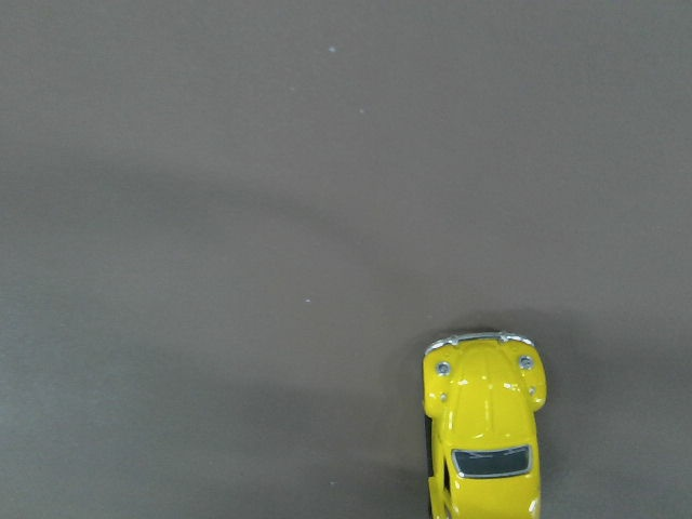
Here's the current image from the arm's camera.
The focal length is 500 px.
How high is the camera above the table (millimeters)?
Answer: 194 mm
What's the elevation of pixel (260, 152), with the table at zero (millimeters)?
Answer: 0 mm
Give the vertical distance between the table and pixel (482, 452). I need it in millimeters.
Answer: 40 mm
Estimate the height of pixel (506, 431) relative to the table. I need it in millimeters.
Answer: 37 mm
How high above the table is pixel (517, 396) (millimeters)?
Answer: 30 mm
